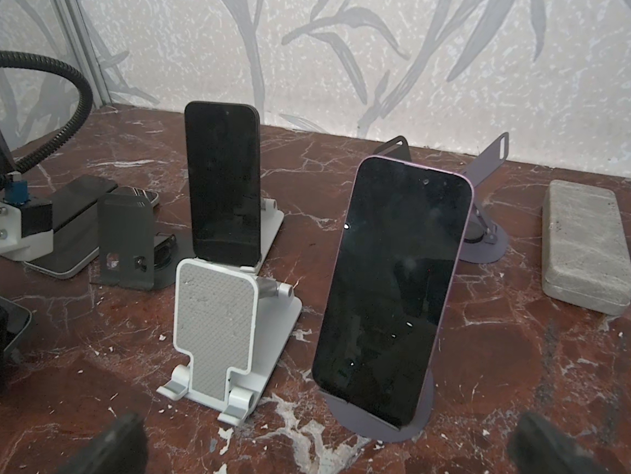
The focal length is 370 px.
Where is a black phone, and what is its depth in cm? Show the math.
Location: (409, 202)
Edge pixels: (356, 406), (420, 166)
Apparent span = sqrt((420 - 356)^2 + (406 - 166)^2) = 248 px
Real span ≈ 14.4 cm
Depth = focal length * real span / apparent span = 370 * 14.4 / 248 = 21.5 cm
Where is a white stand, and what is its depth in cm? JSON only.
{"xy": [237, 312], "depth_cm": 25.0}
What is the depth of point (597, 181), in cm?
50.0
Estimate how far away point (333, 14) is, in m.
0.575
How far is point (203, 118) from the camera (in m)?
0.334
